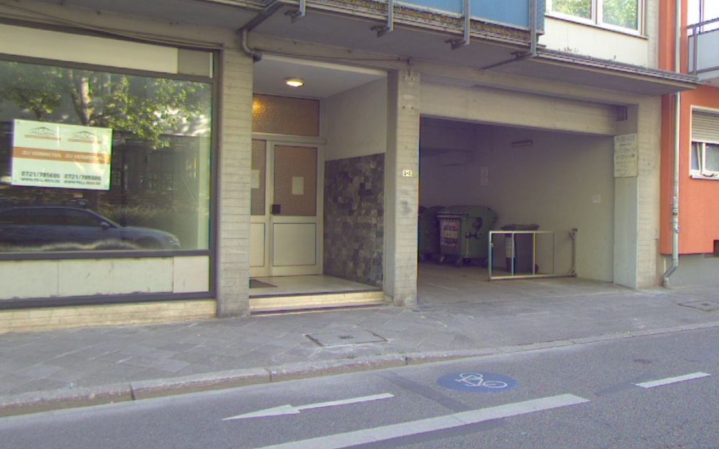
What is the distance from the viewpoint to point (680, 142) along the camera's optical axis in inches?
477

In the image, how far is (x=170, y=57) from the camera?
8.02 meters

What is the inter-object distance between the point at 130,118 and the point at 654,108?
1005 cm

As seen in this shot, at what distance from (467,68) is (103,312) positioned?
6.16 metres

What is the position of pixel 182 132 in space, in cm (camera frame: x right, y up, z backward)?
(-256, 130, -946)

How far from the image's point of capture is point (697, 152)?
1294cm

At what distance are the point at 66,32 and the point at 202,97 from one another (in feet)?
6.00

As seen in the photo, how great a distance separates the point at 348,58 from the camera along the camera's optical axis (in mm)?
9046

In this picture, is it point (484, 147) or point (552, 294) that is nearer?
point (552, 294)

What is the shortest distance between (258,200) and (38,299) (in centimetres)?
426

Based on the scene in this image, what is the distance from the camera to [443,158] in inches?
673

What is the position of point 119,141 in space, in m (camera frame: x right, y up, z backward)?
(-6.09, 2.05, -16.64)

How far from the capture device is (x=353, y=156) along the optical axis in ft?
34.3

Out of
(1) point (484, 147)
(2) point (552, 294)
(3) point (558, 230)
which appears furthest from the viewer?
(1) point (484, 147)

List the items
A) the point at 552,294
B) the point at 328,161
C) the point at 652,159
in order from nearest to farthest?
1. the point at 552,294
2. the point at 328,161
3. the point at 652,159

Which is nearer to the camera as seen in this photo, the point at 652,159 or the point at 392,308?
the point at 392,308

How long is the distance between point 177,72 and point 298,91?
137 inches

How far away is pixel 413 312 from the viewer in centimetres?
868

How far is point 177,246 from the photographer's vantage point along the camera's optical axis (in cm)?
821

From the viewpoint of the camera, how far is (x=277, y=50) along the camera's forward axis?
8581mm

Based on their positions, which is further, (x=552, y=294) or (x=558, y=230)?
(x=558, y=230)

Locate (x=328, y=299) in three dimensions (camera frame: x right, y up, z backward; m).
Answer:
(-0.43, -1.02, -9.25)

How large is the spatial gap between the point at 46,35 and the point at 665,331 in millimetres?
8233
